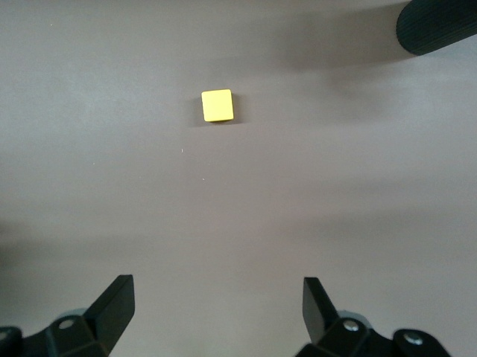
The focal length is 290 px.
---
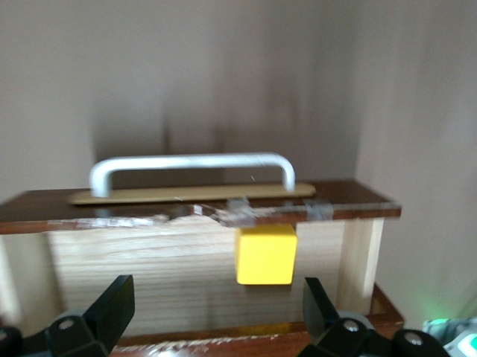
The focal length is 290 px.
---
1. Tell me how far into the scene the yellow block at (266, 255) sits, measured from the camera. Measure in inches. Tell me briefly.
The camera is 10.5 in from the yellow block at (266, 255).
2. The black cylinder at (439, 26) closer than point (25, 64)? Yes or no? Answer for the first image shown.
Yes.
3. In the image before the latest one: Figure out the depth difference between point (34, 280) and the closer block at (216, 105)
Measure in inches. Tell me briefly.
The gap is 4.2 in.
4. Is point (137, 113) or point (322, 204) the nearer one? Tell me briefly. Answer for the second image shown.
Point (322, 204) is in front.
